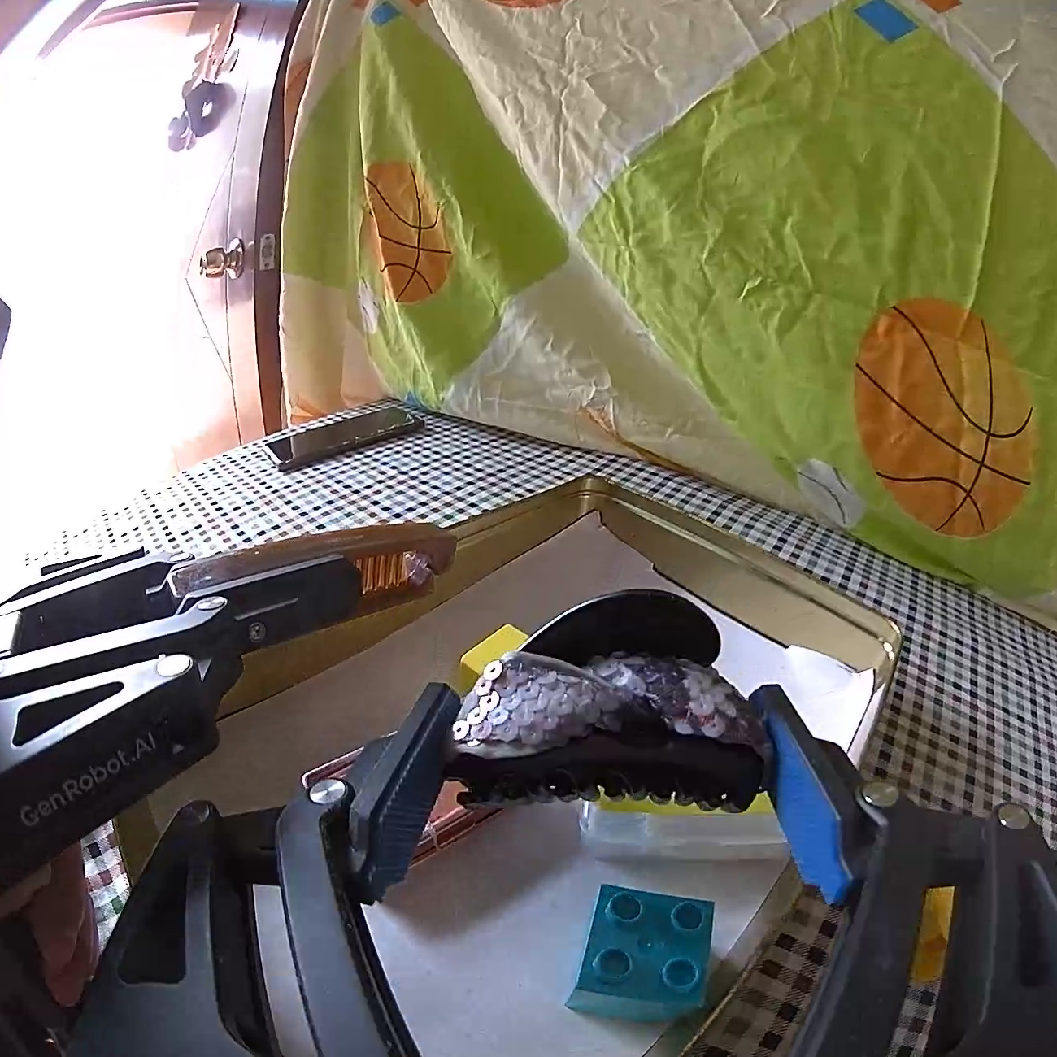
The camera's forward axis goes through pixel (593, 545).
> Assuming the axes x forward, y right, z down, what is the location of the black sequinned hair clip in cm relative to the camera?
9.7, 0.3, 2.9
